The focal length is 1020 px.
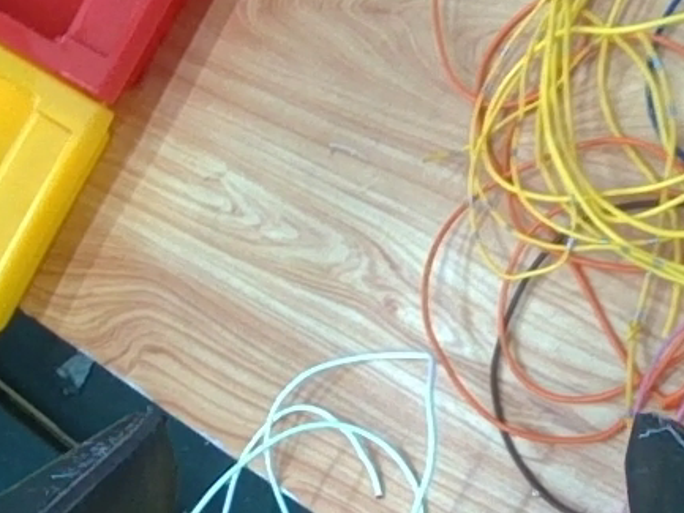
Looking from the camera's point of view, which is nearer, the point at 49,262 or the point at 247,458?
the point at 247,458

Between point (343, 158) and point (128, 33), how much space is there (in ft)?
0.352

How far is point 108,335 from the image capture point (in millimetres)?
421

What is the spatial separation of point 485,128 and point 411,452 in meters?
0.111

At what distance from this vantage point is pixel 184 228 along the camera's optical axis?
41.5 centimetres

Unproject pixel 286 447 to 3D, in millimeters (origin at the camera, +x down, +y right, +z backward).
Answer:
(67, -19, -354)

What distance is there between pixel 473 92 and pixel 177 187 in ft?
0.444

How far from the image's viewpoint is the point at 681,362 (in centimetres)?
28.3

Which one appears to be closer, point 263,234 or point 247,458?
point 247,458

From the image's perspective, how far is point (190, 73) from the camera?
17.29 inches

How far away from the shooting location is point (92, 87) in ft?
1.358

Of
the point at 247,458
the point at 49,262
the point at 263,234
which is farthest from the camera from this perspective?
the point at 49,262

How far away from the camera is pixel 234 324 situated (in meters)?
0.384

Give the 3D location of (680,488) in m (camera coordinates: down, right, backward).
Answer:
(0.027, 0.040, -0.116)

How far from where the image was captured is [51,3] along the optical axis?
511 mm

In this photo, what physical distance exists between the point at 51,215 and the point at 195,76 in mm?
83

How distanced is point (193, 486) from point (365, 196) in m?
0.125

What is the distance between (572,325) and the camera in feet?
1.005

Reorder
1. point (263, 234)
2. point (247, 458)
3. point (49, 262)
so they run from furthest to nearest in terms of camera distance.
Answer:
point (49, 262)
point (263, 234)
point (247, 458)

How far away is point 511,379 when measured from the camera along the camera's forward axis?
312 millimetres

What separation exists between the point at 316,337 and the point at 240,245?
0.055m

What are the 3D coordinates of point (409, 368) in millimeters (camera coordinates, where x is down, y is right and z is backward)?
(37, 23, -335)
